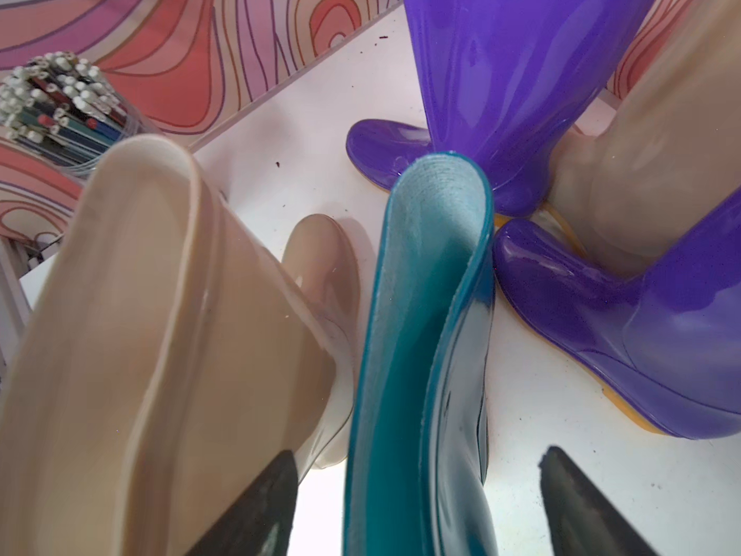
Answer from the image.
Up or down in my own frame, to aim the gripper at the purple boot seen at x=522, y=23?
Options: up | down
up
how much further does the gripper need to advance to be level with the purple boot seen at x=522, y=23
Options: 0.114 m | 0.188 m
0.188 m
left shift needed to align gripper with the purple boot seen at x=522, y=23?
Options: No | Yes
No
